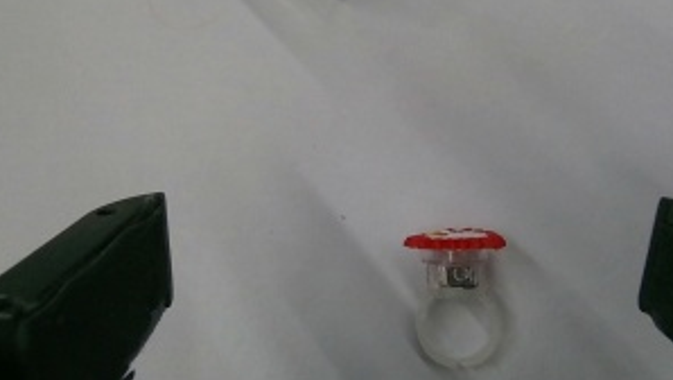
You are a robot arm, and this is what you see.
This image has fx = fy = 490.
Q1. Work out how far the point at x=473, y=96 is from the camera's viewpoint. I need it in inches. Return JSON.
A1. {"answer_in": 5.5}

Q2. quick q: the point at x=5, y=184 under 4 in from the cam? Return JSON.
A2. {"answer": false}

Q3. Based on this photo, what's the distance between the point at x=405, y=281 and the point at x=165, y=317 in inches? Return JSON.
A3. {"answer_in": 2.7}

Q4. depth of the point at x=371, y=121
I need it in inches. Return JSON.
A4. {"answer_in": 5.7}

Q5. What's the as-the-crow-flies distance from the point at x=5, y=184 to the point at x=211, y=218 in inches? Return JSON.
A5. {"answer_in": 3.1}

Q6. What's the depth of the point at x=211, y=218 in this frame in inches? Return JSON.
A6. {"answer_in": 5.8}

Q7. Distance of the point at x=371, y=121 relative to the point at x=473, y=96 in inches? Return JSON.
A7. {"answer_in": 1.2}

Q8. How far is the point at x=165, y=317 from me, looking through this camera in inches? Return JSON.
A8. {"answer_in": 5.5}

